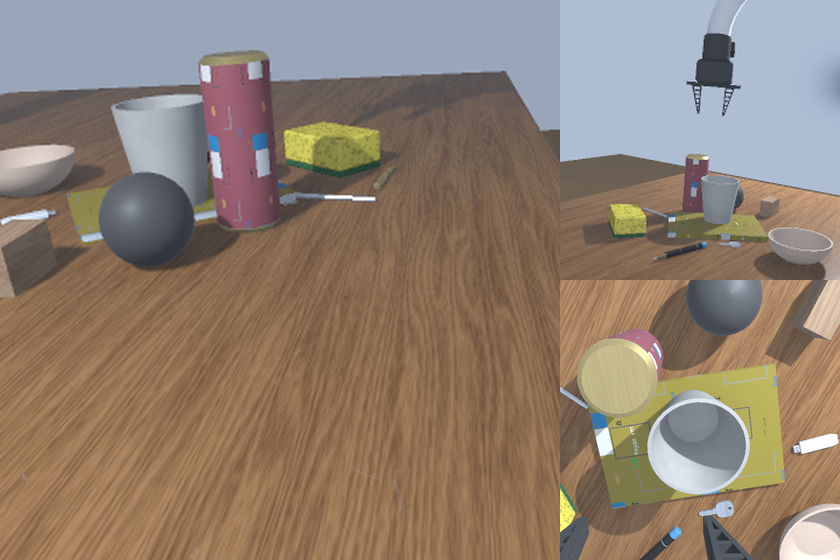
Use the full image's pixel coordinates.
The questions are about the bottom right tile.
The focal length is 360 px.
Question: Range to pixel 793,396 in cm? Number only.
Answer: 38.1

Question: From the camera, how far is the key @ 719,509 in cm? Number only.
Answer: 41.1

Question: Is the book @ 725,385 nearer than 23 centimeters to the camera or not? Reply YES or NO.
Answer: NO.

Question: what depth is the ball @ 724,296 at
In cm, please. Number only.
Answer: 28.3

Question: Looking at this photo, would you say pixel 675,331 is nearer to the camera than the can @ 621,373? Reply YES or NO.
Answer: NO.

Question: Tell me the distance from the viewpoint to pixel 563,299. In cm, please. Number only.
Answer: 33.7

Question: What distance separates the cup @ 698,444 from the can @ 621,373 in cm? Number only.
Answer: 15.8

